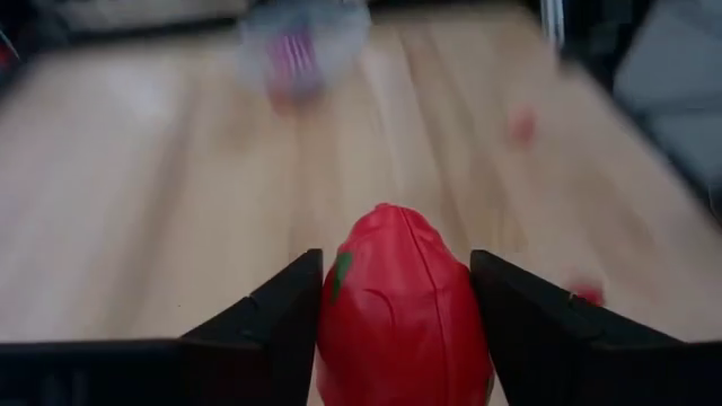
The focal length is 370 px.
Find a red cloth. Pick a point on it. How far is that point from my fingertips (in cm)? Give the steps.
Where the fingertips would meet: at (397, 270), depth ≈ 11.0 cm
Red cloth: at (402, 340), depth ≈ 8.1 cm
Ahead = object depth - fingertip depth = 8.1 - 11.0 = -2.9 cm
Right of the fingertips ≈ -0.2 cm
Down from the fingertips ≈ 1.1 cm
Straight-line distance = √(ahead² + right² + down²) = √((-2.9)² + (-0.2)² + 1.1²) = 3.1 cm
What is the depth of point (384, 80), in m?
0.444
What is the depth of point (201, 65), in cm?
50.1
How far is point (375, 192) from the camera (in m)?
0.328
